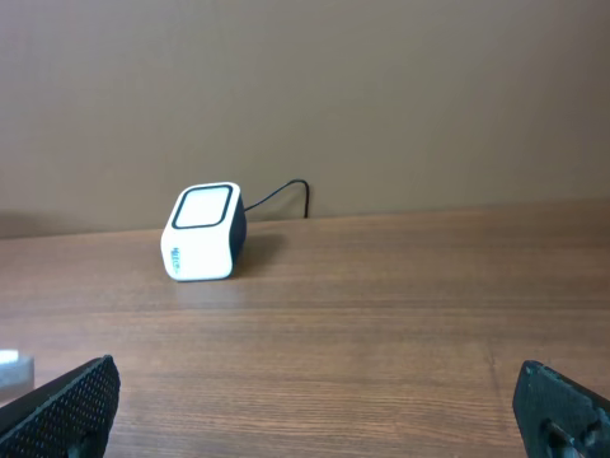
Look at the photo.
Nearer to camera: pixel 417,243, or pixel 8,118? Pixel 417,243
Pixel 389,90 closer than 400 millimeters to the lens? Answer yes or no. No
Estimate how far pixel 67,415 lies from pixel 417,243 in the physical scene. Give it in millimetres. 486 millimeters
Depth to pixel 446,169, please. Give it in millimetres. 583 millimeters
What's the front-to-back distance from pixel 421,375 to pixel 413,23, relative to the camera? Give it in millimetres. 177 millimeters
